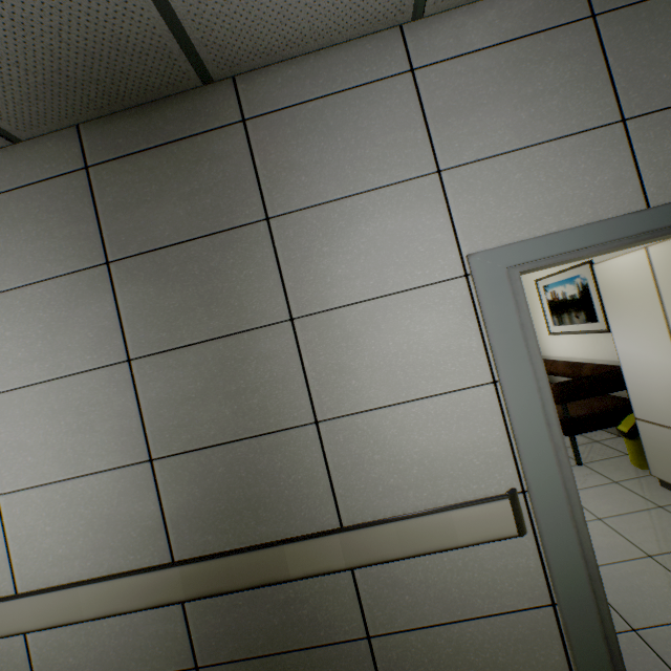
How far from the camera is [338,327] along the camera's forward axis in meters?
1.54

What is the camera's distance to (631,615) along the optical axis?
6.44ft

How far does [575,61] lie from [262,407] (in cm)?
209

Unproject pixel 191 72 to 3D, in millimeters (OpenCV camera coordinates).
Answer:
(-651, -1186, 1515)

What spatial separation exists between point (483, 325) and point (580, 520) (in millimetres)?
926

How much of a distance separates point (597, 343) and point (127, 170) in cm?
515

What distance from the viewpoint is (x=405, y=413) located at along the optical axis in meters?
1.51

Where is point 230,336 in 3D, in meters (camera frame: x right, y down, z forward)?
(-0.50, 0.00, 1.58)

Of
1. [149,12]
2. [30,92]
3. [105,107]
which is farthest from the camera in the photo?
[105,107]

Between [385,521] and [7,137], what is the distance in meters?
2.54

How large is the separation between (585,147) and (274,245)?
1449mm

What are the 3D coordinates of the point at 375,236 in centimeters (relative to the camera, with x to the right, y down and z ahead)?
(18, -45, 154)

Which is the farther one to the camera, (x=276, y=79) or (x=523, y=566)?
(x=276, y=79)

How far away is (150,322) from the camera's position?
1.61 meters

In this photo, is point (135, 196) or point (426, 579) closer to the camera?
point (426, 579)

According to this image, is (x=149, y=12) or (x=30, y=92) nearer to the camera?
(x=149, y=12)

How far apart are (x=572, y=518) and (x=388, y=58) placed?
2.20 meters

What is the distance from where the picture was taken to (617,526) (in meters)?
2.70

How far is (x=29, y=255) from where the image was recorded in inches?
65.6

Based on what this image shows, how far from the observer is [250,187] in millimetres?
1588

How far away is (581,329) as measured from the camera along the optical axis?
4.48 m

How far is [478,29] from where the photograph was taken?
1.52 meters

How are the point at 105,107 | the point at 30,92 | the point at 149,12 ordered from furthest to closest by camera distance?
the point at 105,107, the point at 30,92, the point at 149,12
